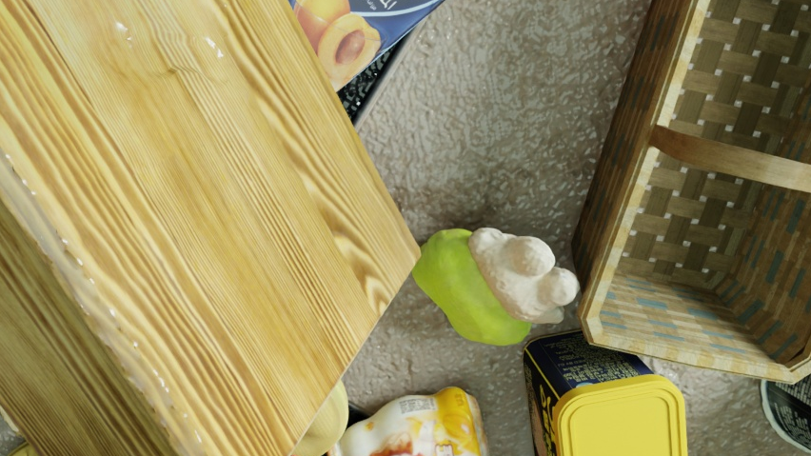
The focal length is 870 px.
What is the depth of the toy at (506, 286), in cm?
55.0
